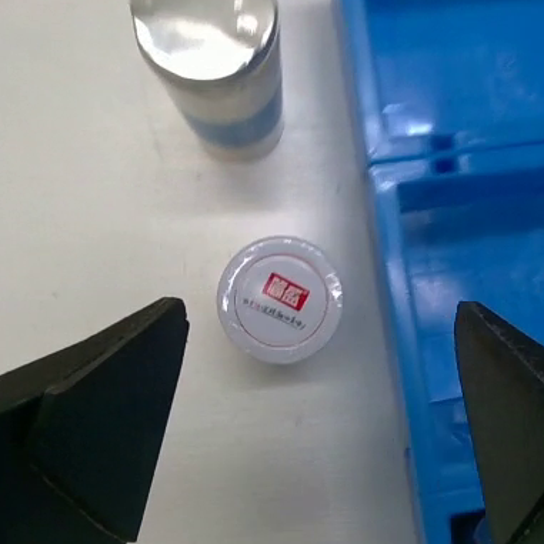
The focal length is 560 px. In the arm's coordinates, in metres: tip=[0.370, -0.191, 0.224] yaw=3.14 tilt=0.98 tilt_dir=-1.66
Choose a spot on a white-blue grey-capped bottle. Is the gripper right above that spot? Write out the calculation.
White-blue grey-capped bottle: pixel (203, 7)
Where the gripper would land: (297, 307)
Offset right in the image: about -0.040 m
Offset up in the image: about 0.117 m
Image right, in the arm's axes = (cos(yaw), sin(yaw)) = (cos(3.14), sin(3.14)) = (-1.000, 0.002)
Image up, in the arm's axes = (-sin(yaw), cos(yaw)) = (-0.002, -1.000)
Move = offset right * image right + offset up * image up = -0.040 * (-1.000, 0.002) + 0.117 * (-0.002, -1.000) = (0.040, -0.117) m
Target = tip + move = (0.370, -0.191) + (0.040, -0.117) = (0.410, -0.308) m
Distance to move = sqrt(0.040^2 + (-0.117)^2) = 0.124 m
Lined up (within 0.02 m)? 0.124 >= 0.02, so no
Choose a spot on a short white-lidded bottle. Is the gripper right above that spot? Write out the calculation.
Short white-lidded bottle: pixel (280, 287)
Where the gripper would land: (297, 307)
Offset right in the image: about -0.008 m
Offset up in the image: about 0.009 m
Image right, in the arm's axes = (cos(yaw), sin(yaw)) = (cos(3.14), sin(3.14)) = (-1.000, 0.002)
Image up, in the arm's axes = (-sin(yaw), cos(yaw)) = (-0.002, -1.000)
Move = offset right * image right + offset up * image up = -0.008 * (-1.000, 0.002) + 0.009 * (-0.002, -1.000) = (0.008, -0.009) m
Target = tip + move = (0.370, -0.191) + (0.008, -0.009) = (0.378, -0.200) m
Distance to move = sqrt(0.008^2 + (-0.009)^2) = 0.012 m
Lined up (within 0.02 m)? 0.012 < 0.02, so yes
